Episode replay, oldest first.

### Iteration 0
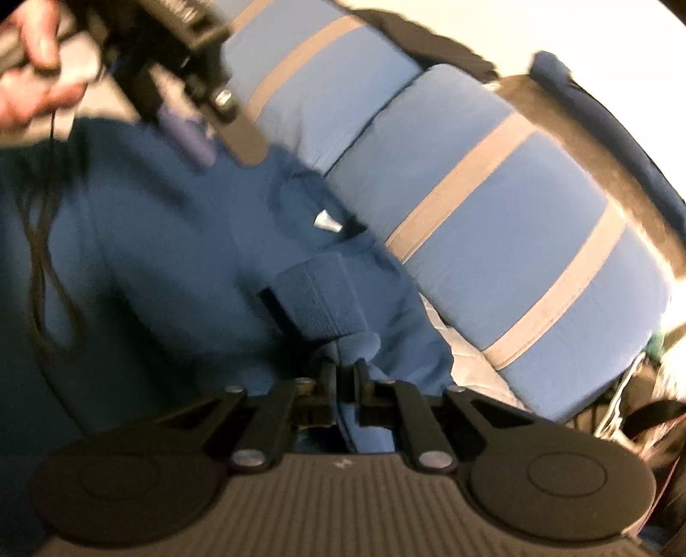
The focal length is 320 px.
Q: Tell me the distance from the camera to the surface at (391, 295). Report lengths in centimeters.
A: 39.9 cm
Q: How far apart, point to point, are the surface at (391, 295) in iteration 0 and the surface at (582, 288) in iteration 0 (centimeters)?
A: 27.9 cm

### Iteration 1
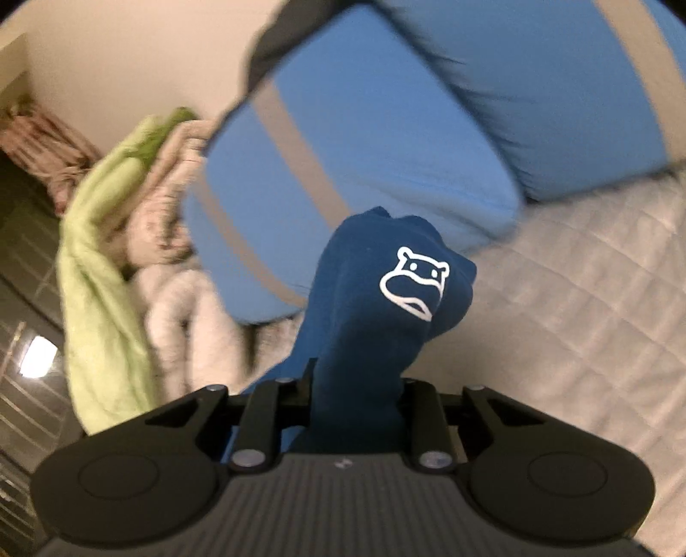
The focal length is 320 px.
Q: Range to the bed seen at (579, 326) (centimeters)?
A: 19.2 cm
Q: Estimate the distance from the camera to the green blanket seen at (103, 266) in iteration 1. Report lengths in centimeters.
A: 49.4 cm
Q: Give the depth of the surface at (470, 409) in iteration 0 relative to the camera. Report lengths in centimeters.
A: 7.6 cm
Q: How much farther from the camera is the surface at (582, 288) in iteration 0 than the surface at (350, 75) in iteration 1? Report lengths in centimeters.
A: 8.7 cm
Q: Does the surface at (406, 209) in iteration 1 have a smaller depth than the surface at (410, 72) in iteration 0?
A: yes
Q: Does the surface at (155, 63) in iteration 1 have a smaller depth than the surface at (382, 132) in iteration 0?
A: no
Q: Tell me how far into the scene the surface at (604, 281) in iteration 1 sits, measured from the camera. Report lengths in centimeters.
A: 18.8 cm
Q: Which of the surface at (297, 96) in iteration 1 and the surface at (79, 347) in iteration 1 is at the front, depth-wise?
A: the surface at (297, 96) in iteration 1
